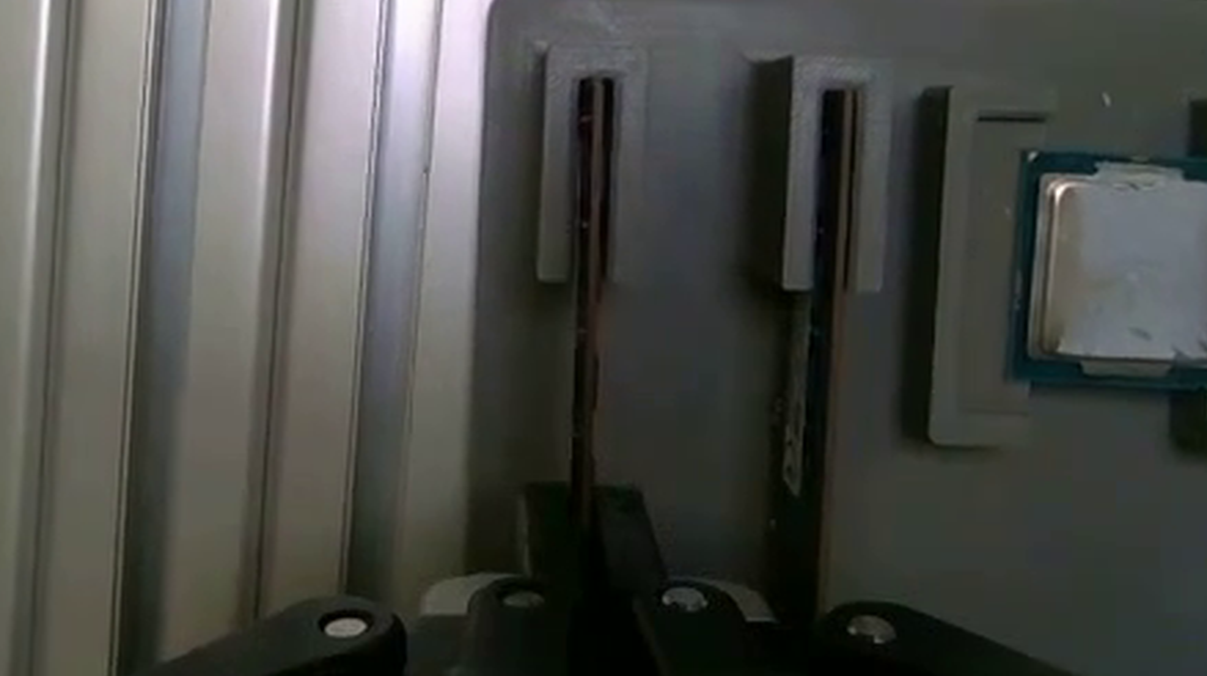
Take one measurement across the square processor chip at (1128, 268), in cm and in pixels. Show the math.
Actual size: about 3.7 cm
Edges: (1122, 387), (1135, 156)
Size in the image = sqrt((1135 - 1122)^2 + (387 - 156)^2) = 231 px
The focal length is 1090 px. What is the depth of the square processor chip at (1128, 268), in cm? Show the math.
Distance from the camera = focal length * actual size / size in the image = 1090 * 3.7 / 231 = 17.5 cm
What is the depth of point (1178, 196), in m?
0.169
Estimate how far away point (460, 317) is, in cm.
18.7
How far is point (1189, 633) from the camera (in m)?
0.185
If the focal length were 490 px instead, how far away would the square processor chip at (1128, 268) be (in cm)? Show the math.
Distance from the camera = focal length * actual size / size in the image = 490 * 3.7 / 231 = 7.8 cm
